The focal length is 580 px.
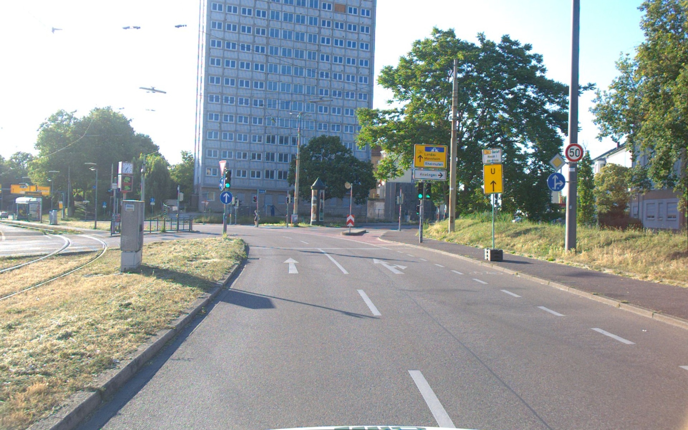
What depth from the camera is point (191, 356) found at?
611 cm

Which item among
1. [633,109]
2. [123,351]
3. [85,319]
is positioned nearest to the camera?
[123,351]

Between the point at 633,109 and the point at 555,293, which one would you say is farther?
the point at 633,109

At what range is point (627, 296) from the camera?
418 inches

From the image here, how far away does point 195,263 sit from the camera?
15.0 meters

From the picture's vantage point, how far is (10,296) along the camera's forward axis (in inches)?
388

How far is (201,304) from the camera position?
9.05 m

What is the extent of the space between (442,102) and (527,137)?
25.4ft

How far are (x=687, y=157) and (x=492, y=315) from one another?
2141 cm

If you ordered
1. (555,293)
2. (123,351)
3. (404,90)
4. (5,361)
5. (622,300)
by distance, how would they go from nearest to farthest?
(5,361)
(123,351)
(622,300)
(555,293)
(404,90)

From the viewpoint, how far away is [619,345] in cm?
702

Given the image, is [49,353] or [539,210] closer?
[49,353]

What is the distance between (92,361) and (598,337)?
237 inches

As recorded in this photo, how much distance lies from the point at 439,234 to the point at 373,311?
85.4ft

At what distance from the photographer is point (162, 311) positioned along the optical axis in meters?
8.17

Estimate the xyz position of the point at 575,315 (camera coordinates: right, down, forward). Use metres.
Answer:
(3.55, 1.57, 9.11)

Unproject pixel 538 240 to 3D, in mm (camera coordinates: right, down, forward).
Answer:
(7326, 1071, 22465)

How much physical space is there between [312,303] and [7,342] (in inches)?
187

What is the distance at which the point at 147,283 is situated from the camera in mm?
11015

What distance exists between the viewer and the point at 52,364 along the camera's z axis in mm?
5139

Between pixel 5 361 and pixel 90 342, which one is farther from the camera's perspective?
pixel 90 342

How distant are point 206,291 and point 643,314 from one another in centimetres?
737

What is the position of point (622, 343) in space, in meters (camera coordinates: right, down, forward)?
(3.36, 1.55, 7.11)
